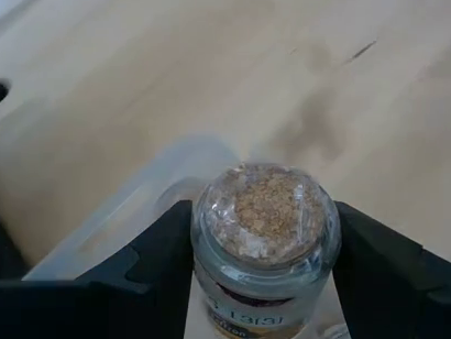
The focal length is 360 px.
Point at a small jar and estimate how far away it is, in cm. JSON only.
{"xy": [266, 233], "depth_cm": 8.5}
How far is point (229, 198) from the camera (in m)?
0.09
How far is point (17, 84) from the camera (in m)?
0.30
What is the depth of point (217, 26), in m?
0.29
